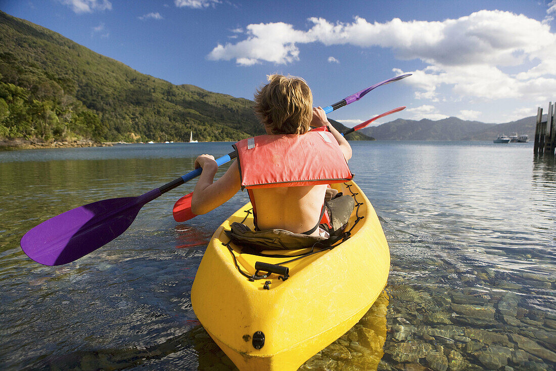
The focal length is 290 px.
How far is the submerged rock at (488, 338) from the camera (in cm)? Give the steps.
Edge pixels: (464, 332), (511, 342)
Physical size ≈ 41.4 cm
Size in the image = √((511 - 464)² + (342 - 332)²) = 48 px
Depth = focal length × physical size / size in the image = 290 × 41.4 / 48 = 250.1 cm
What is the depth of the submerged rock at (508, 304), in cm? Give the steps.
Edge pixels: (508, 292), (508, 315)
Physical size ≈ 23.6 cm
Size in the image = 315 - 292 = 23 px
Depth = focal length × physical size / size in the image = 290 × 23.6 / 23 = 297.6 cm
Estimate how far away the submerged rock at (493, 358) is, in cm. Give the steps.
Edge pixels: (474, 354), (511, 354)
Physical size ≈ 28.6 cm
Size in the image = 511 - 474 = 37 px
Depth = focal length × physical size / size in the image = 290 × 28.6 / 37 = 224.2 cm
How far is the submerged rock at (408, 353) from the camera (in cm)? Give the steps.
Edge pixels: (385, 351), (432, 349)
Physical size ≈ 37.8 cm
Size in the image = √((432 - 385)² + (351 - 349)²) = 47 px
Depth = focal length × physical size / size in the image = 290 × 37.8 / 47 = 233.2 cm
